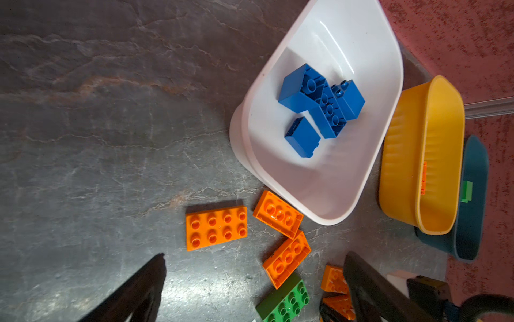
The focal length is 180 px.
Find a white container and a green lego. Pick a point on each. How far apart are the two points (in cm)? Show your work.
White container: at (340, 37), depth ≈ 25.6 cm
Green lego: at (466, 185), depth ≈ 38.9 cm
Difference across the image ≈ 39.7 cm
Depth difference = 38.9 − 25.6 = 13.3 cm
Straight-line distance = √(difference across the image² + depth difference²) = √(39.7² + 13.3²) = 41.9 cm
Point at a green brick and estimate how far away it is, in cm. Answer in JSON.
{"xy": [281, 306], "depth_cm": 21.1}
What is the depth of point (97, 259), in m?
0.149
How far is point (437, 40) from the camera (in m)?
0.378
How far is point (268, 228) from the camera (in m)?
0.226
